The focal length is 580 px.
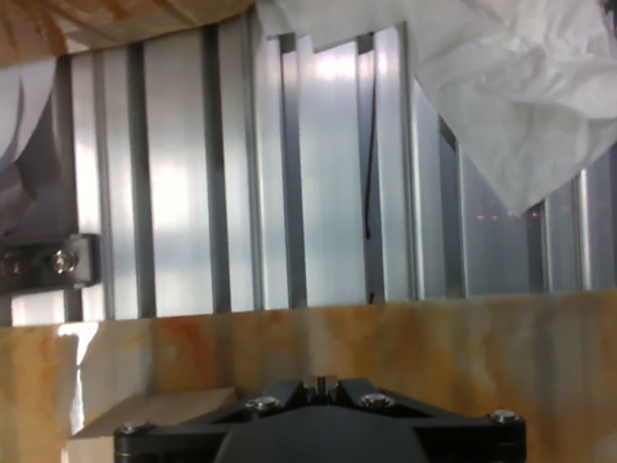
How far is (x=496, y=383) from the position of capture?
0.929ft

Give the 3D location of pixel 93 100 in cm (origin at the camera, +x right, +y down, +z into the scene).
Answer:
(-11.3, -6.9, 31.2)

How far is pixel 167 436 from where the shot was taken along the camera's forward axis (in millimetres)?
115

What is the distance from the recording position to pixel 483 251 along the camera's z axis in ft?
0.931

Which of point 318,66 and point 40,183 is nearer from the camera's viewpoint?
point 318,66

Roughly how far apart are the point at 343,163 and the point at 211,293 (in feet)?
0.314

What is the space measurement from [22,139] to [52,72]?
3.9 cm

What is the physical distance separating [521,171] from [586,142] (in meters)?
0.033

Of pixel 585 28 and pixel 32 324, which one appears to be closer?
pixel 585 28

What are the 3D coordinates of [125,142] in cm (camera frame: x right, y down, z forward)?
(-9.6, -4.7, 30.9)

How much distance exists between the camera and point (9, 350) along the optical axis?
31.9 cm

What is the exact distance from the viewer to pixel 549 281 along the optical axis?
0.918 ft

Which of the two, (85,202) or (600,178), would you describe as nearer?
(600,178)

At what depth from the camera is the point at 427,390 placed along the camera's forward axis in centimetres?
28.8

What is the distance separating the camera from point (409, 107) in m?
0.288

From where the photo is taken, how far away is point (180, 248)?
0.305 m

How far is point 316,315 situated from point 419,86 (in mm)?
126

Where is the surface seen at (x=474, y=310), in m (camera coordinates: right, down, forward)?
(0.082, 0.039, 0.284)

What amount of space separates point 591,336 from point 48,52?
304mm

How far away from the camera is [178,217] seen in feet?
1.002

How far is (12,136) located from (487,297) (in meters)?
0.254
